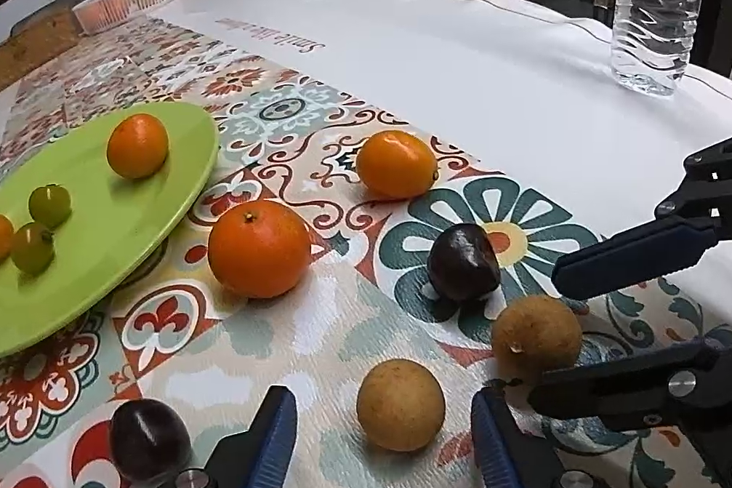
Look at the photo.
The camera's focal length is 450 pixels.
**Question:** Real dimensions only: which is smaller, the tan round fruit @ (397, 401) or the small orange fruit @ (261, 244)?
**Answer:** The tan round fruit

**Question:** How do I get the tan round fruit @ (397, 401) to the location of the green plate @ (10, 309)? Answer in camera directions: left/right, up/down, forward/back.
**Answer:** Left by 0.202 meters / up by 0.018 meters / forward by 0.058 meters

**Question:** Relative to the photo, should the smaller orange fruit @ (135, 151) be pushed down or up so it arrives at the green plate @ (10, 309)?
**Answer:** Down

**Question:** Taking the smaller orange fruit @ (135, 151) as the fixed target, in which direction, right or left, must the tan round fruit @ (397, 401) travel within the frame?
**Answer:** Left

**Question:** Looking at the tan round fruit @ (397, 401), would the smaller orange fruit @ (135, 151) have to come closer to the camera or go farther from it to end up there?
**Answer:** Closer

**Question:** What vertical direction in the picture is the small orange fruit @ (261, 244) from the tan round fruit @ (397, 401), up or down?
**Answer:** Up

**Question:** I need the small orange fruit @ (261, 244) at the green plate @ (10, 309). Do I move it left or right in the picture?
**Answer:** Left

